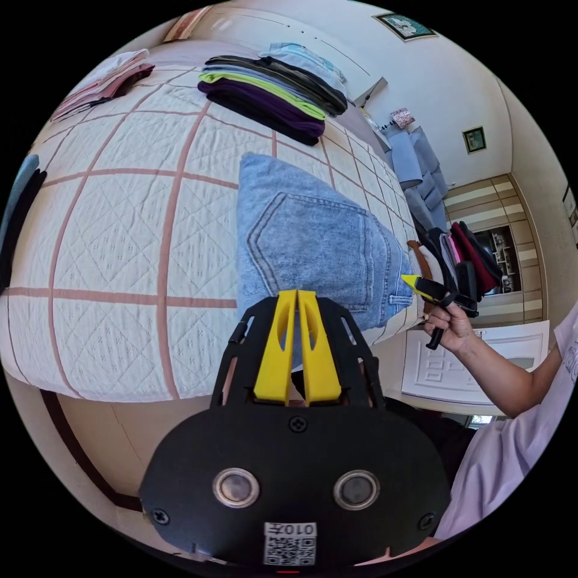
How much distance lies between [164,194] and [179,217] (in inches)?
1.91

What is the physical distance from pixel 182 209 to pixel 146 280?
11.1 cm

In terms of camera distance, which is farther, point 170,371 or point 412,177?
point 412,177

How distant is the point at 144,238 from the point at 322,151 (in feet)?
1.734

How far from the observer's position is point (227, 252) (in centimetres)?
22.5

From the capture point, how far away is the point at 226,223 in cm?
22.8

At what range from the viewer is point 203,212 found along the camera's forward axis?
0.685ft

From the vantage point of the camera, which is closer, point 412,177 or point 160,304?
point 160,304

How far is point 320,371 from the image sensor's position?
70mm

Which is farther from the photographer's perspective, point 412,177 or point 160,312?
point 412,177

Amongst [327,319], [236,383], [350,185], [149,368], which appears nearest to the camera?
[236,383]

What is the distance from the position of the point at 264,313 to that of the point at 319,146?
57.6 centimetres

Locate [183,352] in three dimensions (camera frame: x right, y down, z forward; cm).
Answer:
(-13.4, 7.2, 18.0)

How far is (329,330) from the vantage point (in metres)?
0.090

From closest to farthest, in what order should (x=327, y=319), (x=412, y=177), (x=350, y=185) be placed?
(x=327, y=319) < (x=350, y=185) < (x=412, y=177)

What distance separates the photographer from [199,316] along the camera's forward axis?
0.638 ft

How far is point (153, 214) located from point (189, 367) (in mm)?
210

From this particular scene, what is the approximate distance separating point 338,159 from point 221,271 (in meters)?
0.543

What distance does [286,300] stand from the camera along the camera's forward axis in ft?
0.371

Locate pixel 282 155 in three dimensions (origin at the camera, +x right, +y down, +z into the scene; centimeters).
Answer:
(-2.0, -32.2, 31.4)

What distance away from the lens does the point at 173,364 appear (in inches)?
6.75

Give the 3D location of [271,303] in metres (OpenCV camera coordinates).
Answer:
(-0.012, 0.005, 0.109)

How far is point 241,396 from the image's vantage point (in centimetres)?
6.0
